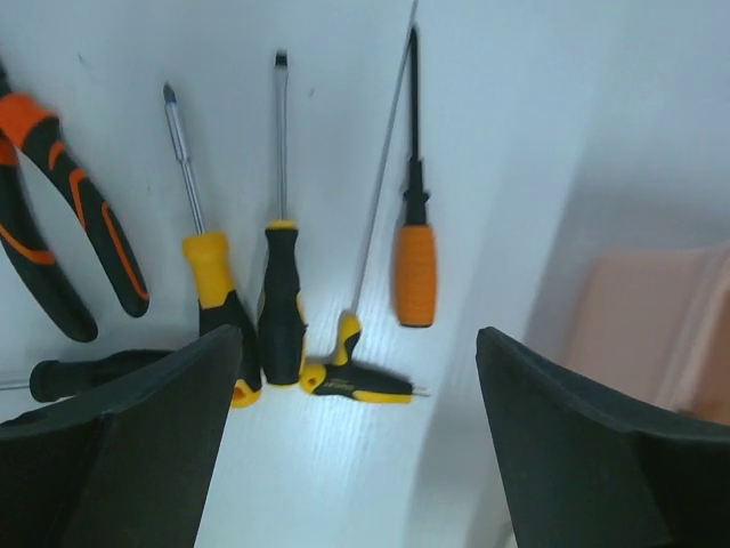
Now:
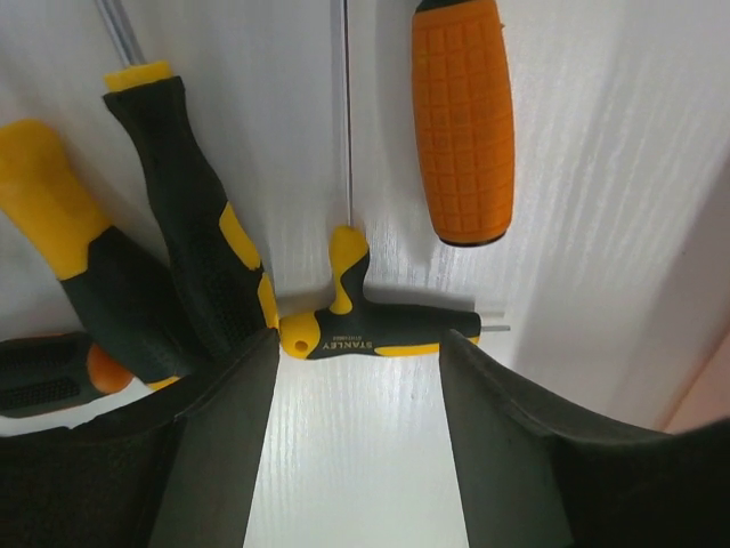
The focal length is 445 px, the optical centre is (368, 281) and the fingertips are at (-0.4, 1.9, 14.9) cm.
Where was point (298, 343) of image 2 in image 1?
[310, 379]
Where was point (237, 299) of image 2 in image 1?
[294, 337]
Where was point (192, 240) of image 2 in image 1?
[281, 301]
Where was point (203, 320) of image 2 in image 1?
[272, 346]
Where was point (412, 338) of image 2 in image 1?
[376, 388]
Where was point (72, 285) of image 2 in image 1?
[207, 313]
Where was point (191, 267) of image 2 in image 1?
[280, 314]
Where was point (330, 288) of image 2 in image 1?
[332, 354]
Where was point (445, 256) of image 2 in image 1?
[397, 345]
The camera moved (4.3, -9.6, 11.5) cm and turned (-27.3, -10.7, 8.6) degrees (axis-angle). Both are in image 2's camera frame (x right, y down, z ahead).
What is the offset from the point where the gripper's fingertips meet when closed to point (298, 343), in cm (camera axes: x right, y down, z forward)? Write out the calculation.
In image 1: (310, 379)
Lens distortion: small
Without the rotation = (310, 379) rotated by (27.3, 10.7, -8.6) degrees = (394, 164)
Parallax in y = 164 - 343 = -179 px
Pixels from centre = 164 - 281 = -117 px
Depth = (focal length · move down - pixels from centre · move ahead) / parallax = (445 · (-9.6) - (-117) · 11.5) / (-179) = (-4272 - (-1345.5)) / (-179) = -2926.5 / (-179) = 16.3 cm
Right of the camera = (x - centre x) · depth / focal length = (298 - 368) · 16.3 / 445 = -2.6 cm
Down from the camera = (y - centre y) · depth / focal length = (343 - 281) · 16.3 / 445 = 2.3 cm
Offset = (right, down, depth) - fingertips = (-2.6, 2.3, 16.3) - (-0.4, 1.9, 14.9) = (-2.2, 0.4, 1.4) cm
Between the fingers? maybe
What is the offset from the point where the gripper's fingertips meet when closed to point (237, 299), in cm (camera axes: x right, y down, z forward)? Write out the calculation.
In image 1: (294, 337)
Lens distortion: small
Without the rotation = (294, 337) rotated by (27.3, 10.7, -8.6) degrees = (370, 124)
Parallax in y = 124 - 299 = -175 px
Pixels from centre = 124 - 281 = -157 px
Depth = (focal length · move down - pixels from centre · move ahead) / parallax = (445 · (-9.6) - (-157) · 11.5) / (-175) = (-4272 - (-1805.5)) / (-175) = -2466.5 / (-175) = 14.1 cm
Right of the camera = (x - centre x) · depth / focal length = (237 - 368) · 14.1 / 445 = -4.2 cm
Down from the camera = (y - centre y) · depth / focal length = (299 - 281) · 14.1 / 445 = 0.6 cm
Offset = (right, down, depth) - fingertips = (-4.2, 0.6, 14.1) - (-0.4, 1.9, 14.9) = (-3.8, -1.3, -0.8) cm
Between the fingers? maybe
